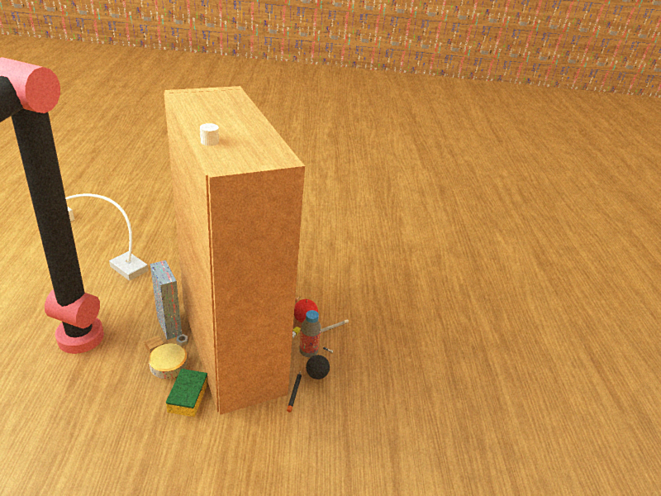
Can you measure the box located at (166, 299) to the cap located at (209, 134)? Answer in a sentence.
It comes to 506 mm.

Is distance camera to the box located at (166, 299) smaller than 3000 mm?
yep

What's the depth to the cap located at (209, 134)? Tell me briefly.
870 mm.

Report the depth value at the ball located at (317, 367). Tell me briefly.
Around 1210 mm.

